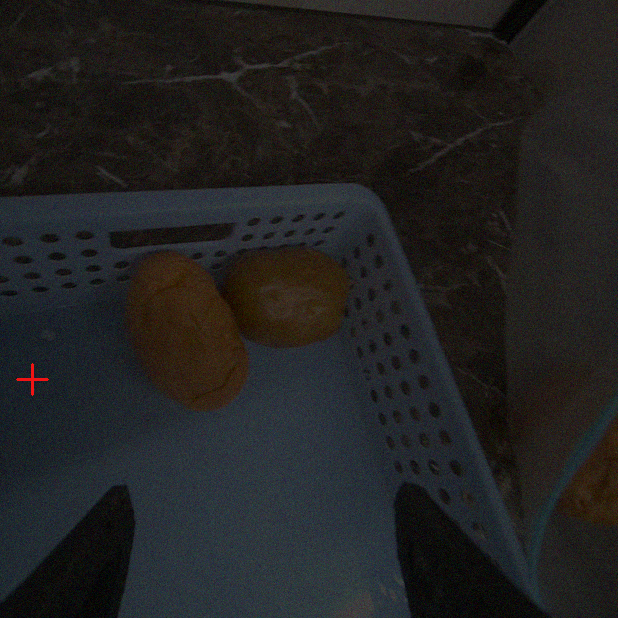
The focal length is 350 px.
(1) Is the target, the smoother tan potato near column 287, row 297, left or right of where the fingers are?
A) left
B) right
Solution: B)
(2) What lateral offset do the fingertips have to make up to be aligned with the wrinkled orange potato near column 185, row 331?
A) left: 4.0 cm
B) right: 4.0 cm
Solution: A)
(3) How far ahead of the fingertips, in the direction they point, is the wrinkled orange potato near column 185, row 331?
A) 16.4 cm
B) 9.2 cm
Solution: B)
